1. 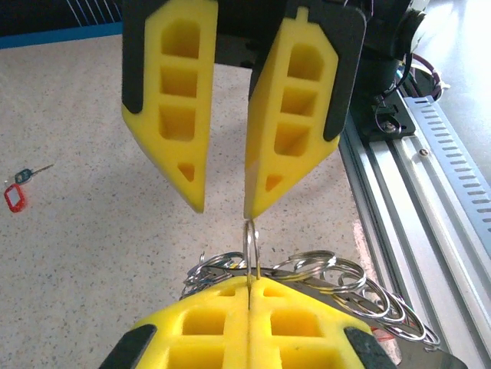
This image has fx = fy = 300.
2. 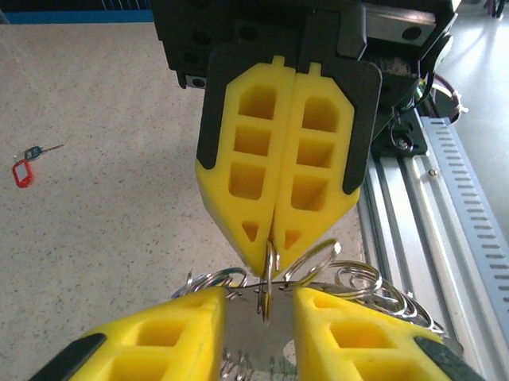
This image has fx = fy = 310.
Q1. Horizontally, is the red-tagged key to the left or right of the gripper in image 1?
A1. left

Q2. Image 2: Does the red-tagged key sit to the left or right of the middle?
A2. left

